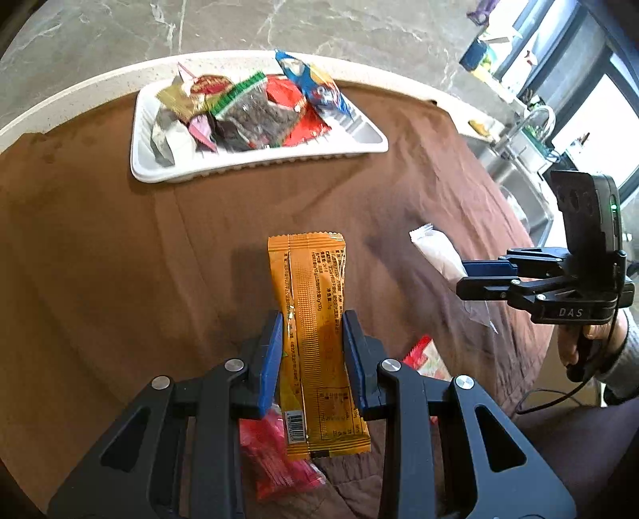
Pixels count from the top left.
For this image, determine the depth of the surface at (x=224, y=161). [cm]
About 21.3 cm from the camera.

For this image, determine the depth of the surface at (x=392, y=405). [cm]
About 6.4 cm from the camera.

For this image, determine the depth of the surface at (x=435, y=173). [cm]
About 38.8 cm from the camera.

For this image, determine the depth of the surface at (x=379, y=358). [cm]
About 8.3 cm from the camera.

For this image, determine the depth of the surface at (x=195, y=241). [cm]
About 20.0 cm from the camera.

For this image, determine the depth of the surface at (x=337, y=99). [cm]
About 27.4 cm from the camera.

